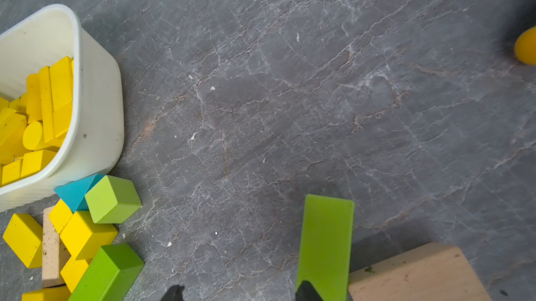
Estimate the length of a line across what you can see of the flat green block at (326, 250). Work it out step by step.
Physical size: about 2.9 cm
Edge pixels: (300, 248), (350, 253)
Apparent size = sqrt((350 - 300)^2 + (253 - 248)^2) = 50 px
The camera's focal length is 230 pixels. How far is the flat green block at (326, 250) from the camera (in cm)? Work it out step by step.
Depth = focal length * physical size / apparent size = 230 * 2.9 / 50 = 13.3 cm
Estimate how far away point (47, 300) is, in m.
0.215
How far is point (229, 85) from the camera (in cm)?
21.8
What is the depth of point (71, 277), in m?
0.220
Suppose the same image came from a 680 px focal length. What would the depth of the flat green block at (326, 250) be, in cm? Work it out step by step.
Depth = focal length * physical size / apparent size = 680 * 2.9 / 50 = 39.4 cm
